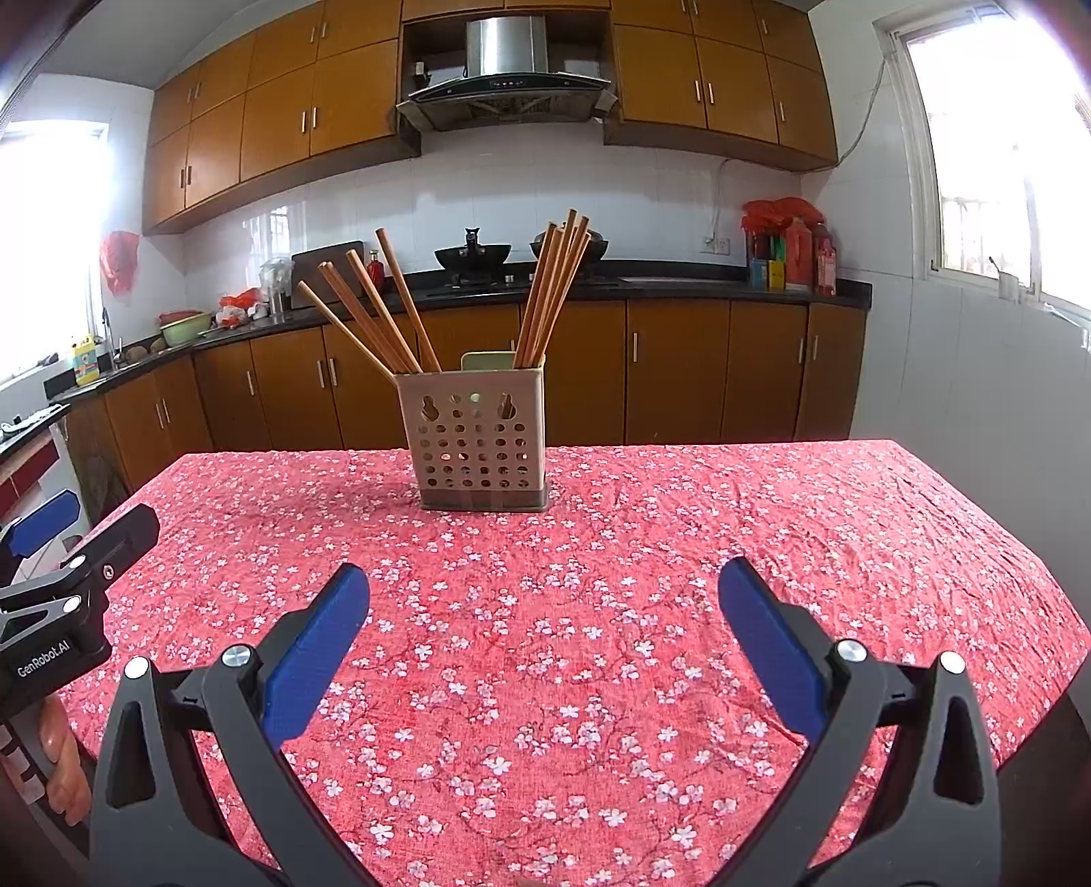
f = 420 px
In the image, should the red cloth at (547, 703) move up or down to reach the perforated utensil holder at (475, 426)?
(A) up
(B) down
(A) up

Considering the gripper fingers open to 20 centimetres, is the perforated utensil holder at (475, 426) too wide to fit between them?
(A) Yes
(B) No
(B) No

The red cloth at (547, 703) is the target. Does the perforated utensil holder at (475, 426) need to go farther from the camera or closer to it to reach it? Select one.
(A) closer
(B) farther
(A) closer

